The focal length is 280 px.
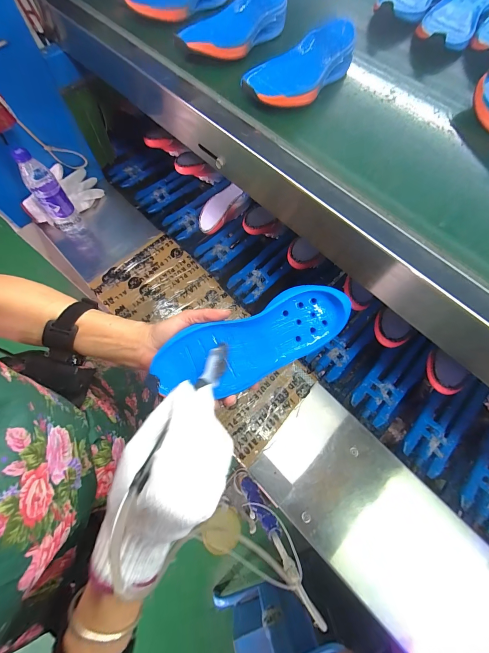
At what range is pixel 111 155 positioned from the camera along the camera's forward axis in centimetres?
81.8

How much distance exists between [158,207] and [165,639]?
1.503m

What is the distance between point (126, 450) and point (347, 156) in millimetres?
441

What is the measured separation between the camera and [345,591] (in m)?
0.984

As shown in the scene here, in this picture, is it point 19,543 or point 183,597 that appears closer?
point 19,543

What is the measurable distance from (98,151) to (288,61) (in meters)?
0.655

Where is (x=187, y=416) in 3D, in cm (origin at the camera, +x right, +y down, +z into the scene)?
(-5.2, 7.9, 25.6)

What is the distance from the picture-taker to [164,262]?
722 mm

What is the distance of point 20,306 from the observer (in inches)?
12.75

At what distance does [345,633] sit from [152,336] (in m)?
1.138

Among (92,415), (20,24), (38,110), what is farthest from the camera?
(38,110)

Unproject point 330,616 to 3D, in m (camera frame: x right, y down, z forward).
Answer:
(0.270, 0.910, 0.962)

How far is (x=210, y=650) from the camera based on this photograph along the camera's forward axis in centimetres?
107.9

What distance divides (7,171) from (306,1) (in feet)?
2.746

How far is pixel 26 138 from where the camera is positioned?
23.47 inches

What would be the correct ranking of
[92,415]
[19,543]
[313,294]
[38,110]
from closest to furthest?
[19,543], [313,294], [92,415], [38,110]

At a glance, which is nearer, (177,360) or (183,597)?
(177,360)

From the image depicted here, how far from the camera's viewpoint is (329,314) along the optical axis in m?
0.331

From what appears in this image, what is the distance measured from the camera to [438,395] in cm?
67.6

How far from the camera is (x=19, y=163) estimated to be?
0.554m

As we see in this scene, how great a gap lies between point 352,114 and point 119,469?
0.543 metres

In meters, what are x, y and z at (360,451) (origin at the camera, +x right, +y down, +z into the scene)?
(0.240, 0.254, 0.604)

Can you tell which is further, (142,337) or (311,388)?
(311,388)
